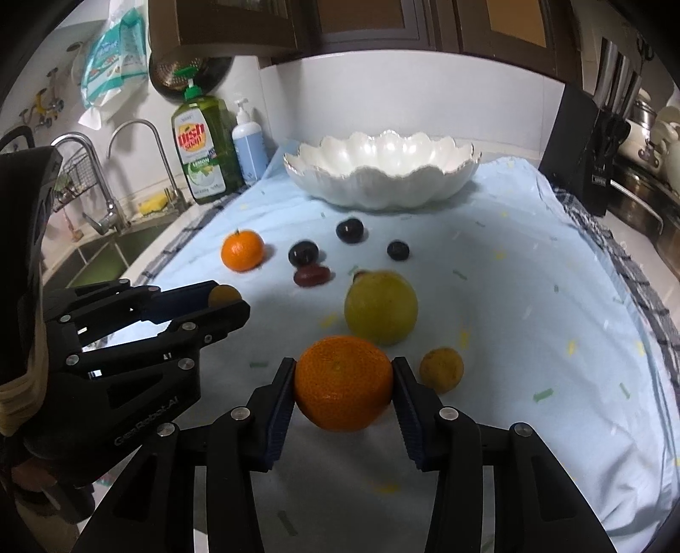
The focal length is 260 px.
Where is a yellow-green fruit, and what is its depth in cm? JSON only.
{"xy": [381, 307], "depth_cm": 15.3}
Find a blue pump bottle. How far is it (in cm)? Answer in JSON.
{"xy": [249, 145], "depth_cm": 42.0}
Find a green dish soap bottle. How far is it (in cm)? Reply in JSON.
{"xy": [205, 147], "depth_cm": 38.5}
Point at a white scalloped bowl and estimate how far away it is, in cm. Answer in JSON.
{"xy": [383, 187], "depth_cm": 25.8}
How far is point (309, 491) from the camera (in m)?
0.103
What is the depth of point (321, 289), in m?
0.221
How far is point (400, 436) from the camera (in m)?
0.122
